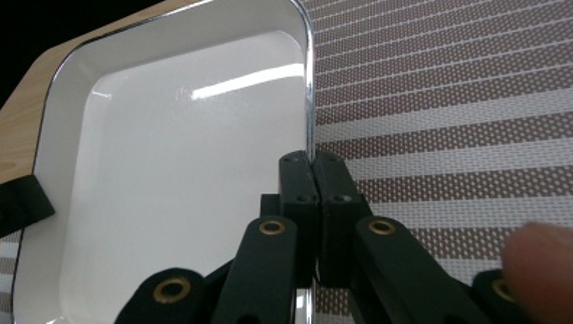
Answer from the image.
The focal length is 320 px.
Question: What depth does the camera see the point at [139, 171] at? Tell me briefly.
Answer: Looking through the camera, the point at [139, 171] is about 167 mm away.

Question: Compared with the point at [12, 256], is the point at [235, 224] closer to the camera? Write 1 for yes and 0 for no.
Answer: 1

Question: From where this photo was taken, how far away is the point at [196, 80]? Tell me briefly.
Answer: The point at [196, 80] sits 169 mm from the camera.

